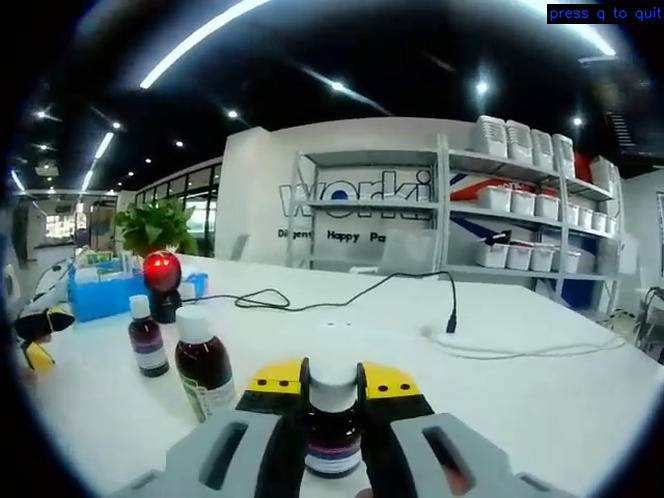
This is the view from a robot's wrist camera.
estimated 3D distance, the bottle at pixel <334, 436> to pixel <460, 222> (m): 2.57
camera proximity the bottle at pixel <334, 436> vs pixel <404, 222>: bottle at pixel <334, 436>
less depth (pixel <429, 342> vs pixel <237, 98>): pixel <429, 342>
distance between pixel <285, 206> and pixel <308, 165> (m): 0.62
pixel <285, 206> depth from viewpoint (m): 2.80
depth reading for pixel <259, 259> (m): 2.91
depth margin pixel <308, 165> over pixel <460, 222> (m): 0.44
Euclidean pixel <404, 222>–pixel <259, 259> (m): 1.95
